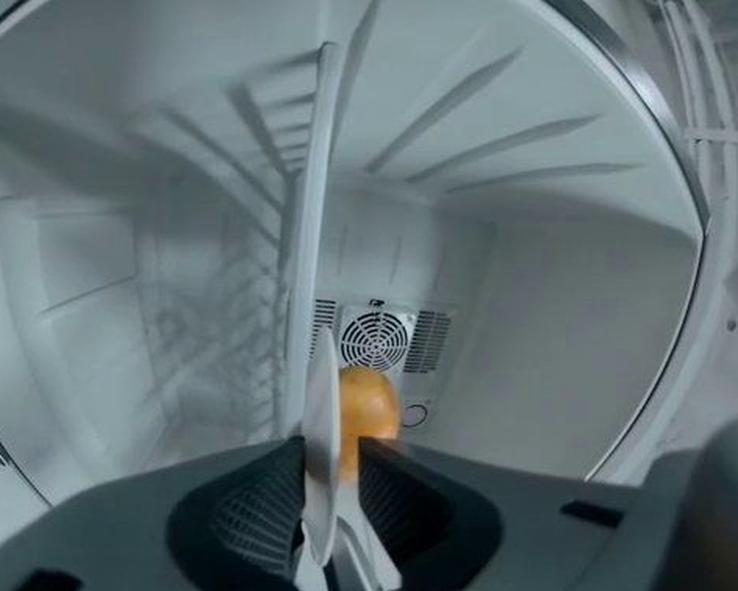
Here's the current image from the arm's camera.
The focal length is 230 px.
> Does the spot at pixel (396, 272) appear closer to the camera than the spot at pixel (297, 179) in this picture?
no
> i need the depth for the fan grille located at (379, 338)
11 inches
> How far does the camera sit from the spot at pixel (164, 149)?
5 inches
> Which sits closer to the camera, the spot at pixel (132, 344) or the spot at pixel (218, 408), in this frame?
the spot at pixel (132, 344)
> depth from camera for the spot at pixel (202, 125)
4 inches
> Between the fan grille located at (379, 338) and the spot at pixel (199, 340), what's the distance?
8 inches
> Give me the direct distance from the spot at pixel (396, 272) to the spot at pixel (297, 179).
5 inches
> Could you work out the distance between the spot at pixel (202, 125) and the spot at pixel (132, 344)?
8 inches
